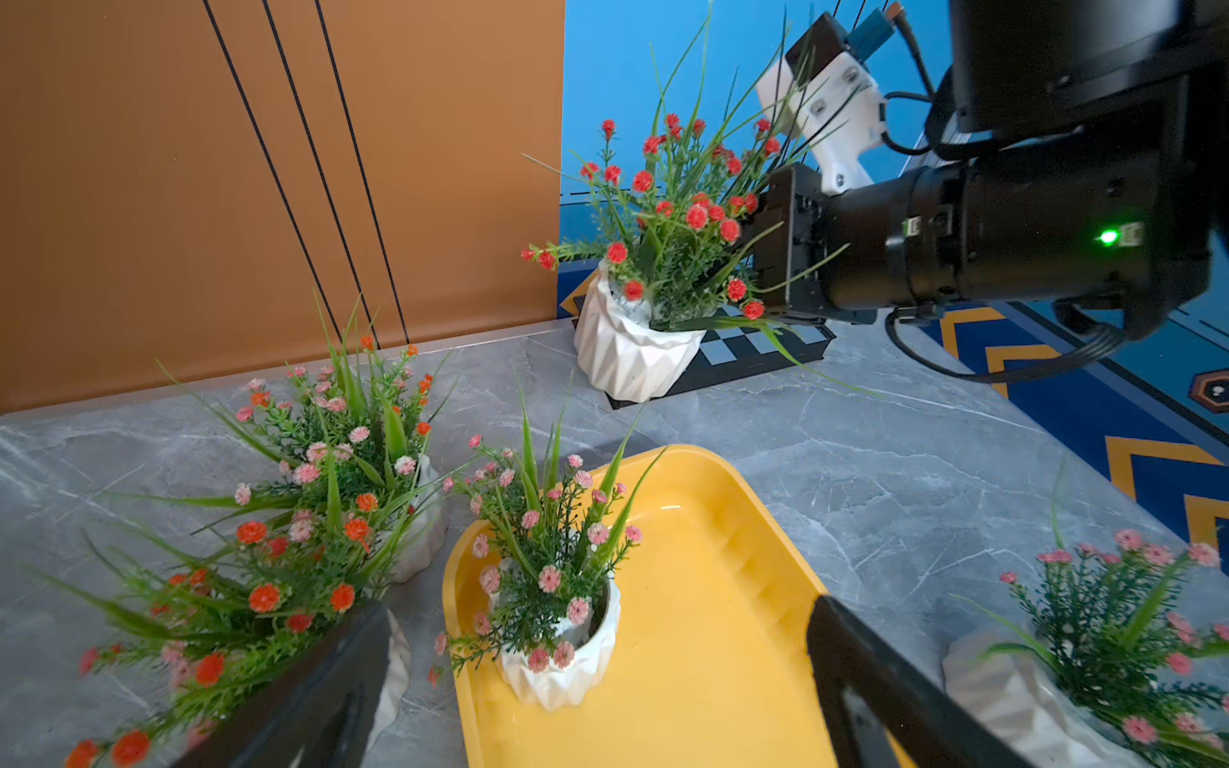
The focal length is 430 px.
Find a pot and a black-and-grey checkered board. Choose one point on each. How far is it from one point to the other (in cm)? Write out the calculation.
Pot: at (634, 361), depth: about 29.1 cm
Black-and-grey checkered board: at (740, 353), depth: about 53.0 cm
Difference across the image: about 15.0 cm
Depth difference = 53.0 - 29.1 = 23.9 cm
Straight-line distance = sqrt(difference across the image^2 + depth difference^2) = sqrt(15.0^2 + 23.9^2) = 28.2 cm
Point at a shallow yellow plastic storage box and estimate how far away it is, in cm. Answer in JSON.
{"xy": [706, 692], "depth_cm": 31.9}
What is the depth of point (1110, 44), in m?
0.121
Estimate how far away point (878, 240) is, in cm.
19.0
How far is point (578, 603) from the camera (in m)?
0.238
